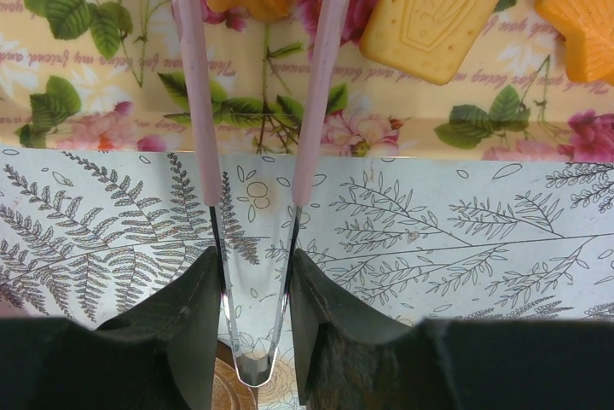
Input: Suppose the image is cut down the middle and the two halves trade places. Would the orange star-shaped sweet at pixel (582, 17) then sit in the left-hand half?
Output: yes
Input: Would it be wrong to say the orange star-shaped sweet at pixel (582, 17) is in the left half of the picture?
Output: yes
